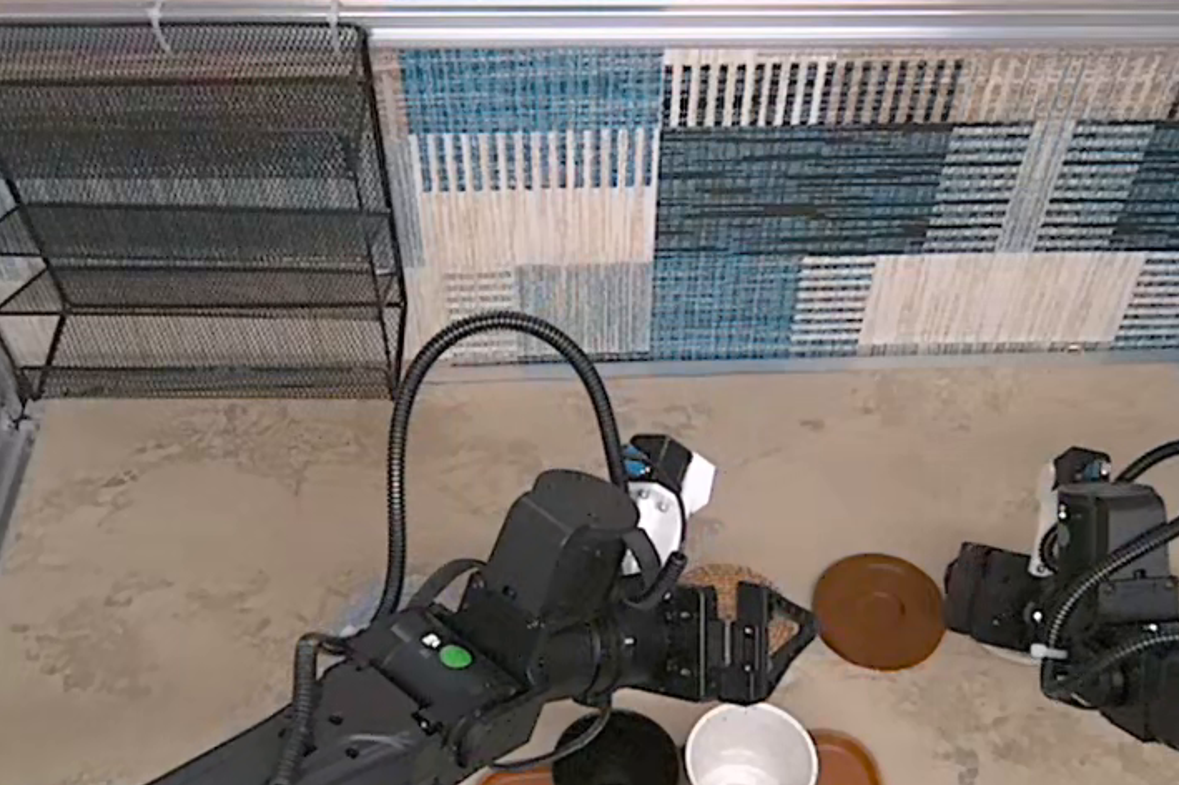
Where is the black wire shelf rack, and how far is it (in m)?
(142, 212), 1.115 m
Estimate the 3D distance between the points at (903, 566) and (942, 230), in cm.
32.1
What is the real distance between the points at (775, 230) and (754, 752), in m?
0.500
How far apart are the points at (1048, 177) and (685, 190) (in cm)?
32.1
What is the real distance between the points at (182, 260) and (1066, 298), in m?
0.838
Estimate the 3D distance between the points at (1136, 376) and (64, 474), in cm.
102.7
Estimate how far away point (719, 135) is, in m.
1.074
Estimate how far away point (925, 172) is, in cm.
111.4
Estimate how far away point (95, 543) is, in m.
1.121
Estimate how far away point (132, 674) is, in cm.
102.4
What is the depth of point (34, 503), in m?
1.139
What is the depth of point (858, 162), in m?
1.099
